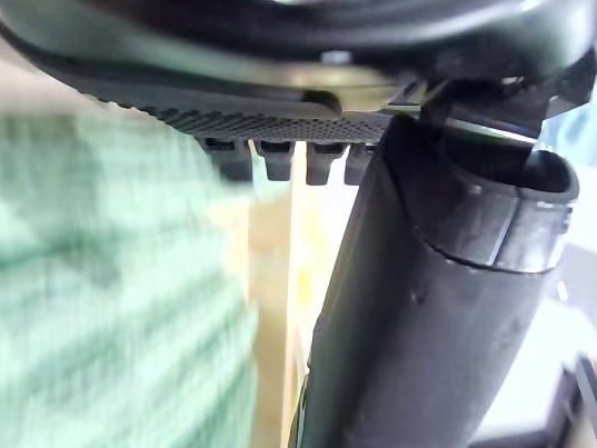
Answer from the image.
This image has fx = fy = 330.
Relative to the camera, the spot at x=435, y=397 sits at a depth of 0.059 meters.
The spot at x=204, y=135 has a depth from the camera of 0.092 meters.
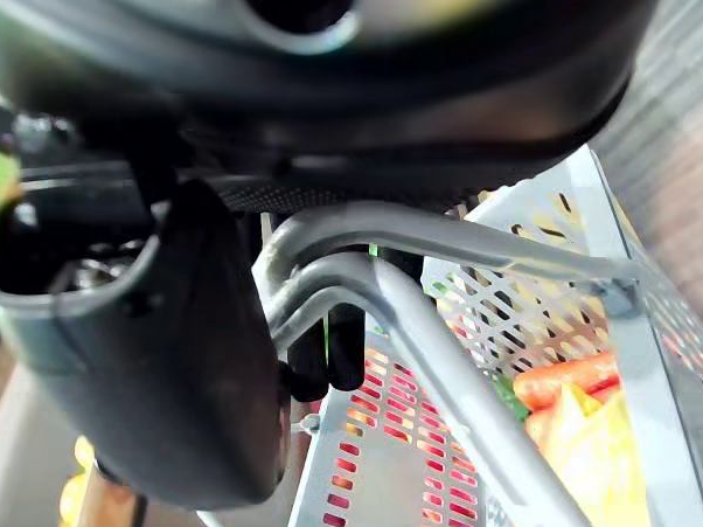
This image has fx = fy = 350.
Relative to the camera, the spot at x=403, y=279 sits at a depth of 0.086 meters.
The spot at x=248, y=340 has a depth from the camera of 0.064 meters.
